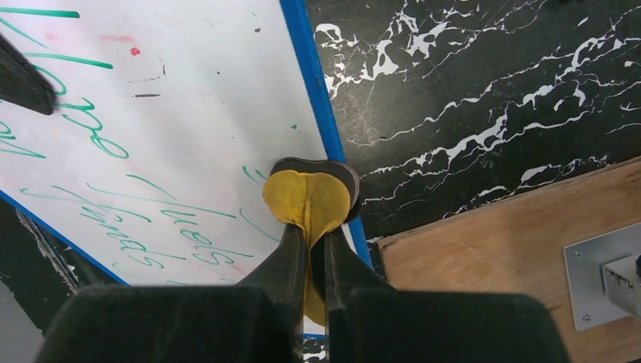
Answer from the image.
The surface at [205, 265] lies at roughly 220mm from the camera.
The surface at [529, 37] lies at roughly 277mm from the camera.
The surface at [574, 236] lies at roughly 312mm from the camera.
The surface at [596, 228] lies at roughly 312mm from the camera.
